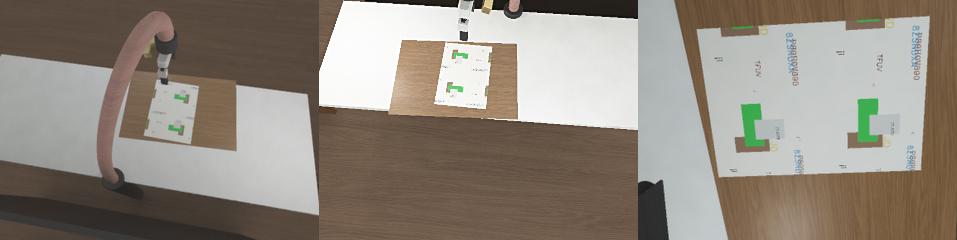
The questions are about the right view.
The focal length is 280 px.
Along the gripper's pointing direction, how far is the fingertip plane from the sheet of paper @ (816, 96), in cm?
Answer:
29.9 cm
